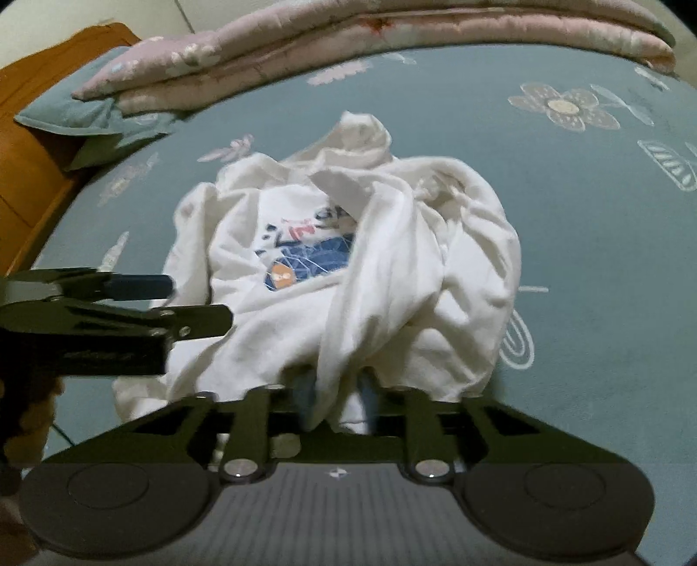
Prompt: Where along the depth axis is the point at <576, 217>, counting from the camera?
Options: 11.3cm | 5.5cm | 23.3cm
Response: 23.3cm

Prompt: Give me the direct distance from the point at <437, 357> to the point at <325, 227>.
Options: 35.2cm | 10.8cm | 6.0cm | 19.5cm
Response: 19.5cm

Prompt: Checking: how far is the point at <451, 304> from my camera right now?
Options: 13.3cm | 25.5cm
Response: 13.3cm

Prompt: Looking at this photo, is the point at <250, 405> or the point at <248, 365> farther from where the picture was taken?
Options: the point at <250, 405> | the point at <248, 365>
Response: the point at <248, 365>

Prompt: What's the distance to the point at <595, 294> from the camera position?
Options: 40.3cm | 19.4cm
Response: 19.4cm

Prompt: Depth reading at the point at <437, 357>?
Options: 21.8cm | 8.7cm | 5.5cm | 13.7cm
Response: 13.7cm

